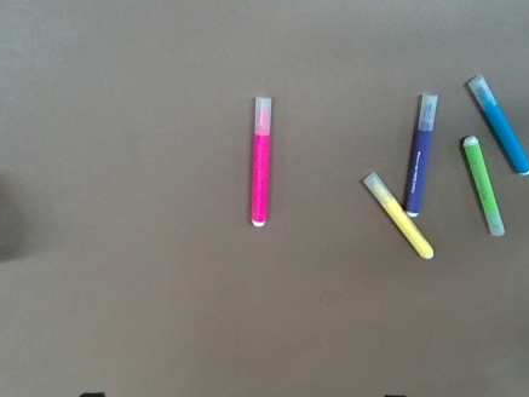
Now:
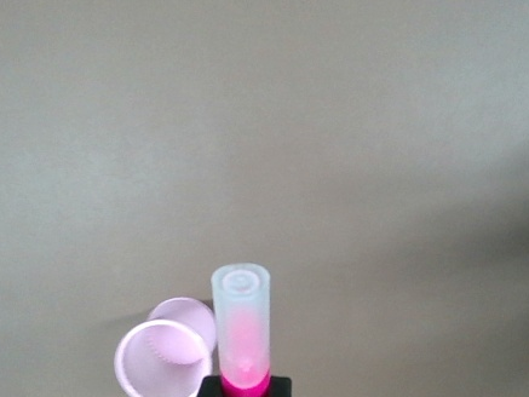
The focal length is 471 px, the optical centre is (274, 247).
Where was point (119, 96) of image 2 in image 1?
out of view
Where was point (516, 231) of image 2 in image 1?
[337, 105]
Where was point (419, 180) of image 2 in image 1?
[225, 35]
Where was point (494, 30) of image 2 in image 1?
out of view
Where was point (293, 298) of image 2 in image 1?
[79, 174]
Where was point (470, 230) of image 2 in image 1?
[286, 101]
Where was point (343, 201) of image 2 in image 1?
[130, 56]
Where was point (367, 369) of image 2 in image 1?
[172, 254]
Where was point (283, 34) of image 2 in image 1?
out of view
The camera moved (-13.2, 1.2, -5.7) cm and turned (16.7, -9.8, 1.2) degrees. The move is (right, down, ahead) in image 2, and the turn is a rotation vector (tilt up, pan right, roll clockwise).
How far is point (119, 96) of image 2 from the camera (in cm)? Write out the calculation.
Same point in image 1: out of view, so can't triangulate
Estimated depth ≈ 50.7 cm
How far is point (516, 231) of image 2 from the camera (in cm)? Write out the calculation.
Same point in image 1: (337, 105)
Lens distortion: small
Without the rotation = (337, 105) rotated by (-16.7, 9.8, -1.2) degrees = (416, 242)
Parallax in x = 416 - 516 = -100 px
Pixels from centre = 416 - 274 = 142 px
Depth = (focal length · move right - pixels from centre · move ahead) / parallax = (471 · (-13.2) - 142 · (-5.7)) / (-100) = (-6217.2 - (-809.4)) / (-100) = -5407.8 / (-100) = 54.1 cm
